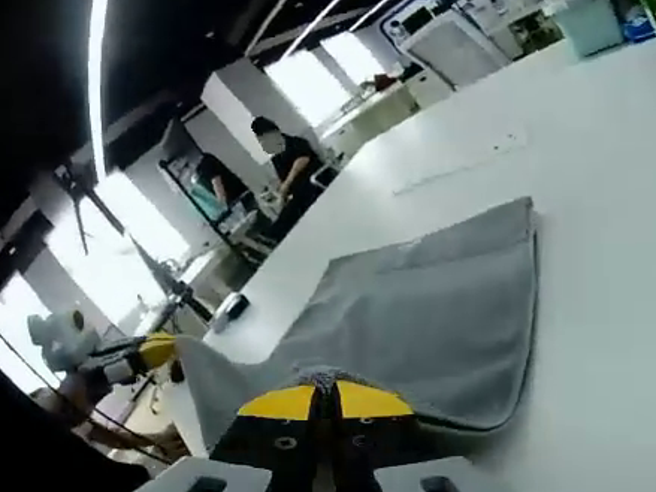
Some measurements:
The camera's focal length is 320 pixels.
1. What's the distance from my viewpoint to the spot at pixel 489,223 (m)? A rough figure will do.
Looks like 0.32 m.
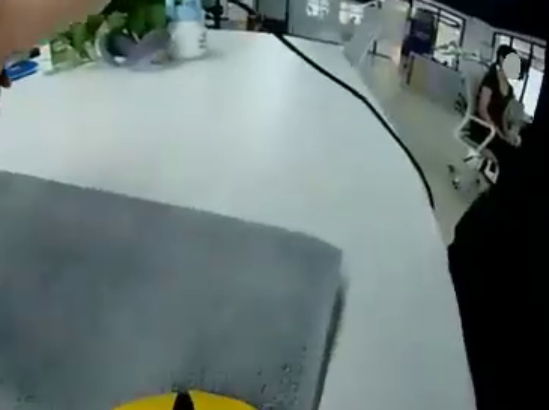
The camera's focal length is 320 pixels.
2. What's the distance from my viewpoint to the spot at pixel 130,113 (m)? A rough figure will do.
Looks like 0.35 m.
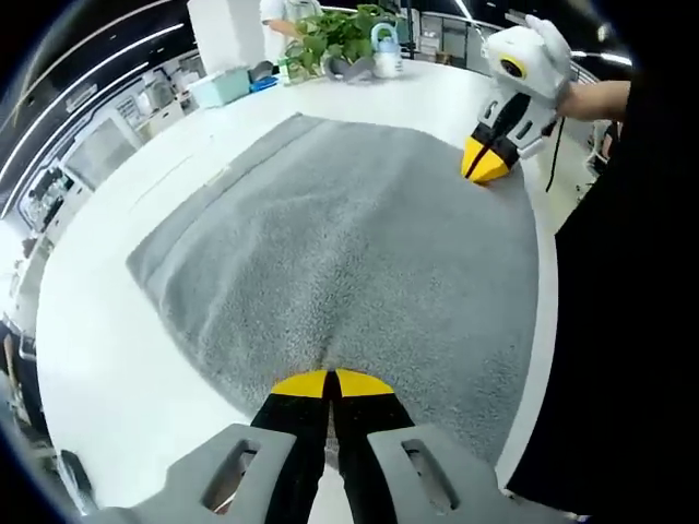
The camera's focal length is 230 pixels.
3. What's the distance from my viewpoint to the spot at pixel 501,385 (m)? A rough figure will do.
Looks like 0.10 m.
